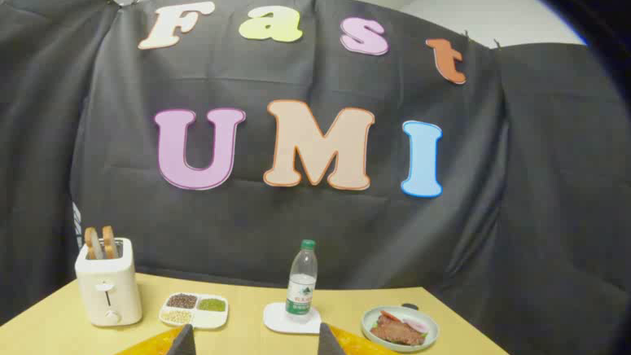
### Figure out whether the toaster near <109, 282> or the bottle near <301, 280> is nearer the camera.
the toaster

### how far is the toaster near <109, 282> from the bottle near <301, 280> in real life
about 0.408 m

### Compute the depth of the small divided tray near <194, 310> in camera coordinates.
about 0.489 m

### Estimate the camera's range to the pale green dish near <400, 328>.
about 0.490 m

### depth from camera for the white coaster near <291, 320>
about 0.540 m

### I need to know if the spot at <179, 49> is closer than 0.3 m to the camera.
no

### What's the camera depth reading for the spot at <199, 77>?
about 0.752 m

### How far off is the white coaster near <291, 320> from the small divided tray near <194, 310>?
about 0.233 m

